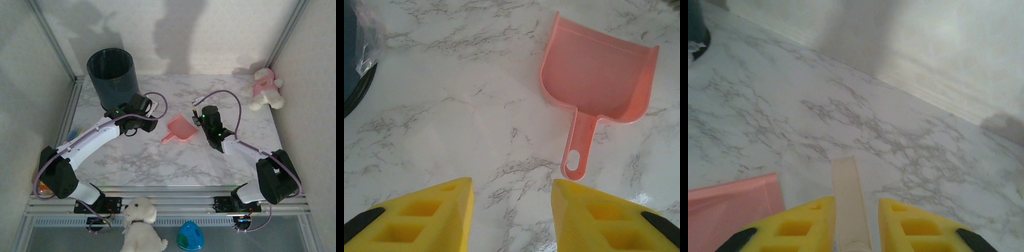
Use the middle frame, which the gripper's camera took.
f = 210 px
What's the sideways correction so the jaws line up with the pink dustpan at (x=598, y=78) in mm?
right by 112
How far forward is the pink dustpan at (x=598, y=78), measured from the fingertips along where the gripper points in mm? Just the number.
202
